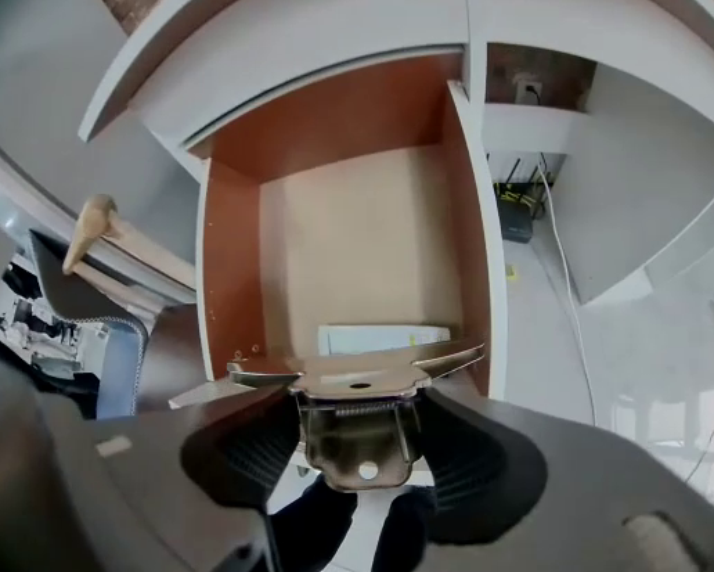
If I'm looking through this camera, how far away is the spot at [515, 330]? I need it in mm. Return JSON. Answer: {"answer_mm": 546}
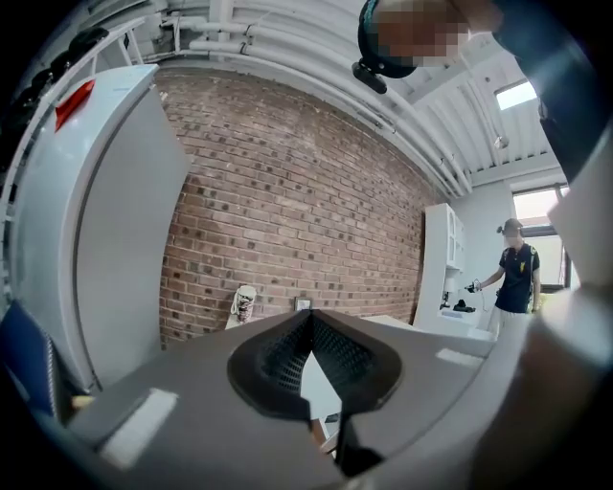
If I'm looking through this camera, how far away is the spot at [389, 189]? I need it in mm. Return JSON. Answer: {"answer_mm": 1182}
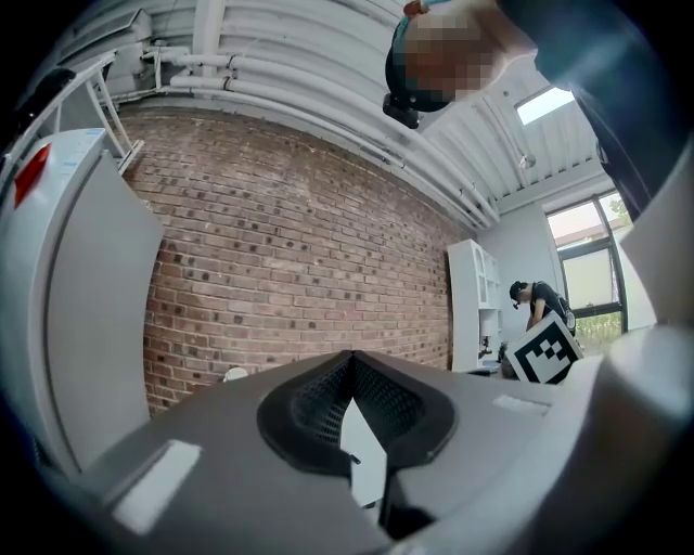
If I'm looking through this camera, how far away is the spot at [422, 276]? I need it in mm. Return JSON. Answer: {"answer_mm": 1290}
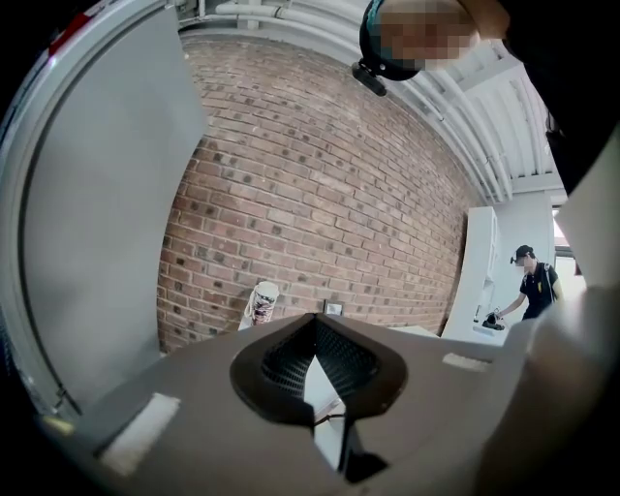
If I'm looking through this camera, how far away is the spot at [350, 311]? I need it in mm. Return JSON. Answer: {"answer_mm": 713}
